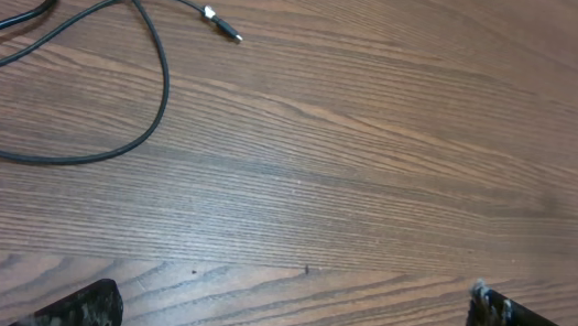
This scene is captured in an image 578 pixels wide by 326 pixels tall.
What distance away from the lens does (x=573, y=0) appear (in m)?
0.707

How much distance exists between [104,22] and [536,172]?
21.50 inches

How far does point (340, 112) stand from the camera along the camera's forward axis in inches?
14.95

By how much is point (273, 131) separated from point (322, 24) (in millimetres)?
154

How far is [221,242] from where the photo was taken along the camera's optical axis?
0.289 metres

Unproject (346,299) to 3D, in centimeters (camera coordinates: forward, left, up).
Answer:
(31.4, -5.1, -12.2)

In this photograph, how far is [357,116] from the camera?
0.387m

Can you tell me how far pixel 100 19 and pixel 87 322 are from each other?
11.82 inches

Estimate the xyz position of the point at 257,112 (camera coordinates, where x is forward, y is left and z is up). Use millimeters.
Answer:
(340, 30, 47)

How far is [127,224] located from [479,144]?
1.363ft

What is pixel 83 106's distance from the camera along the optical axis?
28.1 cm

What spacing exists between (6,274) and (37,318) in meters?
0.212

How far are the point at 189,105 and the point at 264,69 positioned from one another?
0.086 metres

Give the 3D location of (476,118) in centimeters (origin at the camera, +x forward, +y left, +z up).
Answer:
(46.8, -24.8, 5.9)

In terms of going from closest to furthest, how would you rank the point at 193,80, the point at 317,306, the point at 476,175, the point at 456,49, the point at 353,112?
the point at 317,306
the point at 193,80
the point at 353,112
the point at 476,175
the point at 456,49

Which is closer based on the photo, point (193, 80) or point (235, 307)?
point (235, 307)

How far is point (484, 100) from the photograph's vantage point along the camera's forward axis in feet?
1.596

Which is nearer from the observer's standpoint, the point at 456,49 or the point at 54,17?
the point at 54,17

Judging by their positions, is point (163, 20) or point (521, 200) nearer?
point (163, 20)

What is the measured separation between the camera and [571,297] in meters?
0.431

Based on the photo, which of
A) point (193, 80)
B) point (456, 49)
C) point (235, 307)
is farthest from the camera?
point (456, 49)

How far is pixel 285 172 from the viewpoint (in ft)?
1.088

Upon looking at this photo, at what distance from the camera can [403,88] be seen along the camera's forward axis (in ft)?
1.408
